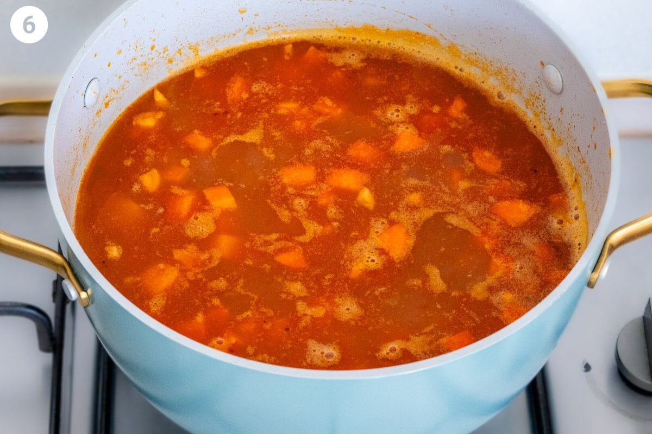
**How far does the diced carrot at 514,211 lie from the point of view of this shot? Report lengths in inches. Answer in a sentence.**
The depth is 20.3 inches.

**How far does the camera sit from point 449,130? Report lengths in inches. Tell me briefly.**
About 21.4 inches from the camera.

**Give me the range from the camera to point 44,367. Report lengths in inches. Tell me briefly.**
21.0 inches from the camera.

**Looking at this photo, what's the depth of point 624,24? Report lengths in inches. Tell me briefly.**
Somewhere near 23.6 inches.

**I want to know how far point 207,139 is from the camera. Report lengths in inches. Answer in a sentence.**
I'd say 21.2 inches.

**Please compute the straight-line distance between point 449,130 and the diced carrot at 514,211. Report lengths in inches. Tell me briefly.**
Somewhere around 2.1 inches.

